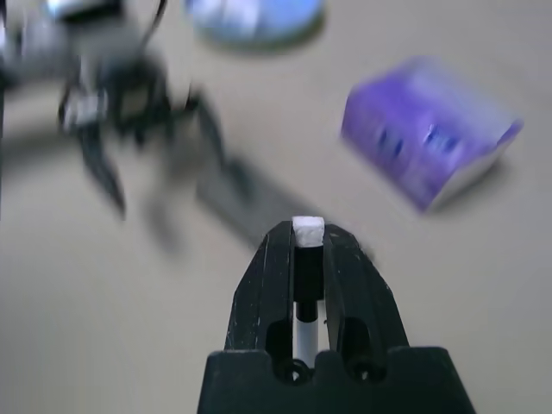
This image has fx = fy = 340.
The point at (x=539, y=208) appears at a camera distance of 32.3 centimetres.
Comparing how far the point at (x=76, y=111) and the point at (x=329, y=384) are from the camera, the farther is the point at (x=76, y=111).
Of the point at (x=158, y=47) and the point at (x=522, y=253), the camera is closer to the point at (x=522, y=253).
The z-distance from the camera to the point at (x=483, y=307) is 26.9 centimetres.
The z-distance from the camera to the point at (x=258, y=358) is 6.4 centimetres.
